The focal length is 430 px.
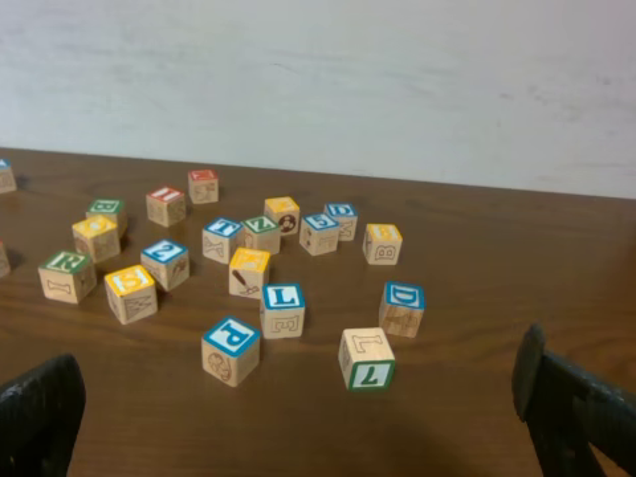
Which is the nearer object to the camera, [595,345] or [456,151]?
[595,345]

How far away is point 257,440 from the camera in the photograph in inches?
10.22

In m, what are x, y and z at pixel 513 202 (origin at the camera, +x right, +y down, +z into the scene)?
(0.270, -0.051, 0.608)

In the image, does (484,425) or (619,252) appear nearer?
(484,425)

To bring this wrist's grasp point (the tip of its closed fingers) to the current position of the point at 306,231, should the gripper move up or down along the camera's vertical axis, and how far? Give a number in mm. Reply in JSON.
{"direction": "up", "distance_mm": 42}

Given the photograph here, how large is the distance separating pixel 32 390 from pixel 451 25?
578mm

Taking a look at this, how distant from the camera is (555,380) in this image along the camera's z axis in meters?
0.09

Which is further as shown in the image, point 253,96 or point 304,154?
point 304,154

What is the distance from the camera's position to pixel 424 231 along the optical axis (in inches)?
20.11

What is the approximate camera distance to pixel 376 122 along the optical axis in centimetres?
58.9

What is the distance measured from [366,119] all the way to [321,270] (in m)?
0.26

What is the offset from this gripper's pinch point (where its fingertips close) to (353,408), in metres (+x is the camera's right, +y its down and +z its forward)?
(0.028, 0.079, 0.193)

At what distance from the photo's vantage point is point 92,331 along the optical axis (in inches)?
12.47

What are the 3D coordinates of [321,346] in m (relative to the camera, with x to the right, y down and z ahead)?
(0.002, 0.083, 0.334)

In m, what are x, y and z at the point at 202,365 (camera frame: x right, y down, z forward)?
(-0.083, 0.090, 0.304)

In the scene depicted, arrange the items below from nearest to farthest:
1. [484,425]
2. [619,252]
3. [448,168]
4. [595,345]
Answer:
[484,425]
[595,345]
[619,252]
[448,168]

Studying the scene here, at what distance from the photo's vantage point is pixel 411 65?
1.811ft

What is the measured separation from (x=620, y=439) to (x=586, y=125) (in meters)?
0.65

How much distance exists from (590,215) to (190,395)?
0.57 metres

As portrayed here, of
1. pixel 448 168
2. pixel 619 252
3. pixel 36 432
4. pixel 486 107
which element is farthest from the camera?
pixel 448 168

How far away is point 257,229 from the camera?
40.8 centimetres

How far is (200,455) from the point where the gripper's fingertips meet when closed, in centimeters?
19.0

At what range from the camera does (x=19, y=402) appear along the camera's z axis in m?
0.07

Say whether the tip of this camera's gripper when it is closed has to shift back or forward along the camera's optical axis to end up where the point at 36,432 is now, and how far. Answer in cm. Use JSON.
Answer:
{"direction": "back", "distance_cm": 2.1}

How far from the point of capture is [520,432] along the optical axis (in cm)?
28.9

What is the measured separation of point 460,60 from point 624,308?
33.8cm

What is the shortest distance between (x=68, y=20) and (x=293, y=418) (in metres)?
0.53
